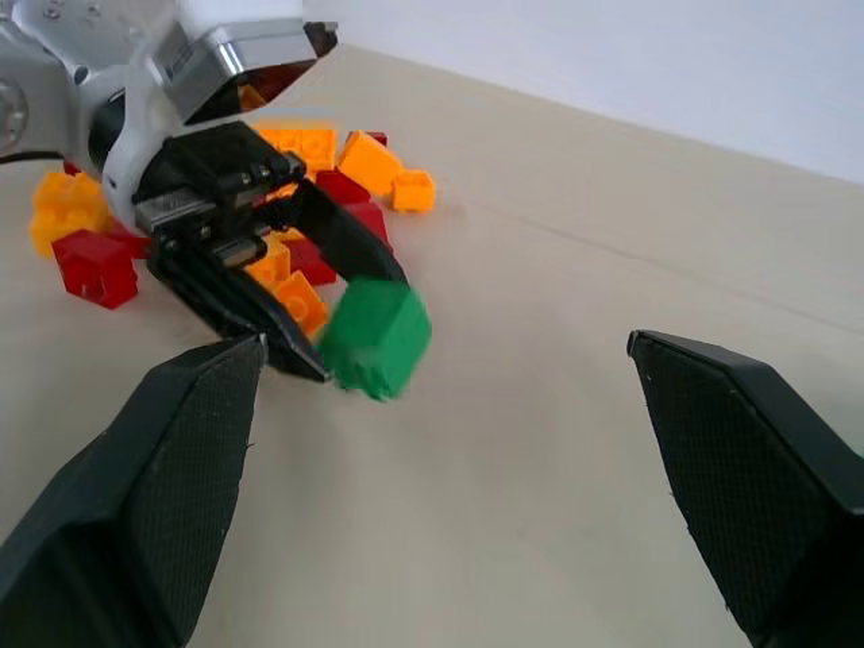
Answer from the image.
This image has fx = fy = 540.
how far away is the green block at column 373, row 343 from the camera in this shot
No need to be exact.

I'd say 21 centimetres.

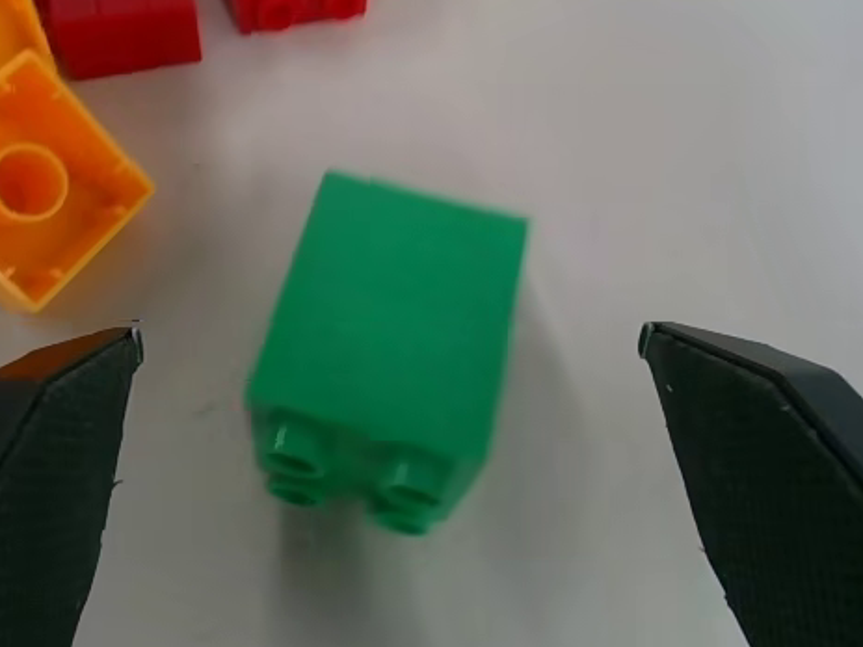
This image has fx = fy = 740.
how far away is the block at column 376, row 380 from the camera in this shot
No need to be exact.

I'd say 10 centimetres.

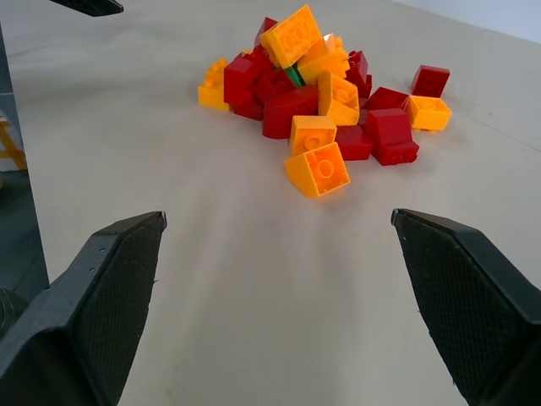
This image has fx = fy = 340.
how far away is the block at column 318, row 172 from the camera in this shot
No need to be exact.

I'd say 23 centimetres.

